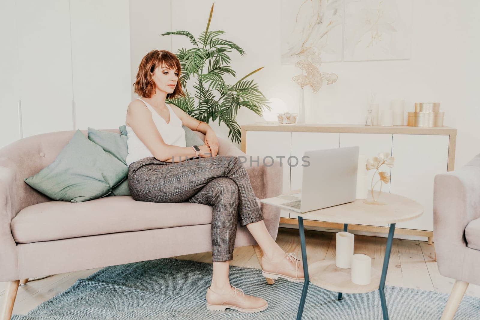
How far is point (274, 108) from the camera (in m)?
2.918
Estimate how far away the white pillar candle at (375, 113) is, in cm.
264.1
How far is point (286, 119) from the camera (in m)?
2.695
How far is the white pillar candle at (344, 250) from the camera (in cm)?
158.9
